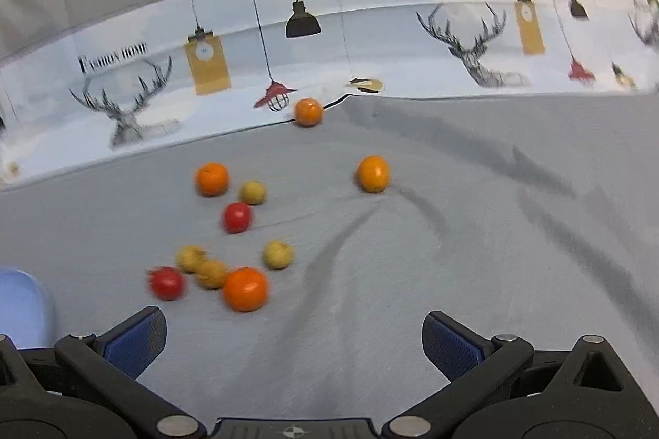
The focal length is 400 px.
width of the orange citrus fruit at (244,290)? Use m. 0.038 meters.
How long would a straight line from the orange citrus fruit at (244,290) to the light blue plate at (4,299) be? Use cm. 27.7 centimeters.
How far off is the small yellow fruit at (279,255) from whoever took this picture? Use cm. 35.2 centimeters.
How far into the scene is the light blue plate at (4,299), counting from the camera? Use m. 0.338 meters.
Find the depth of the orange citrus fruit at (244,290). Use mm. 318 millimeters.
